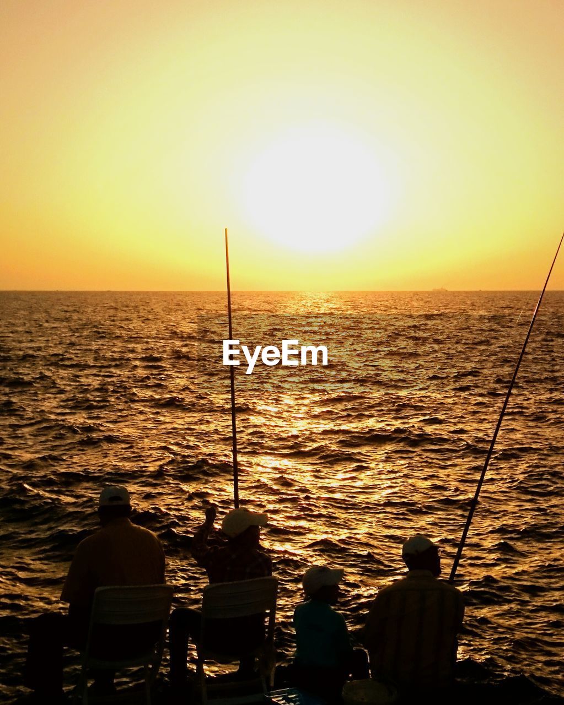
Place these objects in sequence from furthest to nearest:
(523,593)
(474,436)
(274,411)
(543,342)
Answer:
(543,342), (274,411), (474,436), (523,593)

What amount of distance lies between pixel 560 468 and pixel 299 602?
375 inches

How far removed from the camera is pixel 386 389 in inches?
1221

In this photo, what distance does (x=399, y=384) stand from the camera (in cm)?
3228

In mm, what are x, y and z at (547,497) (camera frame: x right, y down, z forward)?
(5424, 2971, 13891)

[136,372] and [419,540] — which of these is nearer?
[419,540]

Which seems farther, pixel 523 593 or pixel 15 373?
pixel 15 373

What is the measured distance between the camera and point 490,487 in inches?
581

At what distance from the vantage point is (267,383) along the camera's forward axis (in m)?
34.6

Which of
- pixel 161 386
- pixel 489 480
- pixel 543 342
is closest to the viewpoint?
pixel 489 480

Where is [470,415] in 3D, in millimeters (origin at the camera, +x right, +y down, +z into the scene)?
(6459, 2144, 23266)

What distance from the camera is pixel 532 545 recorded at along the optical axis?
1127cm

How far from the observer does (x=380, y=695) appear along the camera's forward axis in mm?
4020

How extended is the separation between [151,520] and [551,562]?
6.73 metres

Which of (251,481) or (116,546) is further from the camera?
(251,481)

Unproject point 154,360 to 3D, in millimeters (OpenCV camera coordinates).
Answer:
(-7993, 502, 42625)

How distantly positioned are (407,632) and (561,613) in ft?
17.8

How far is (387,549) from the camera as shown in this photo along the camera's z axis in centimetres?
1104

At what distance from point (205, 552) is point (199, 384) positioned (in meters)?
26.5

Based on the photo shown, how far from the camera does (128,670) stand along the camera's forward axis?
690cm

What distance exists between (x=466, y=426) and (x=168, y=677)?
654 inches

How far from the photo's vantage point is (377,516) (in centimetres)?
1273

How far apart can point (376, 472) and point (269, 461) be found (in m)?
2.84
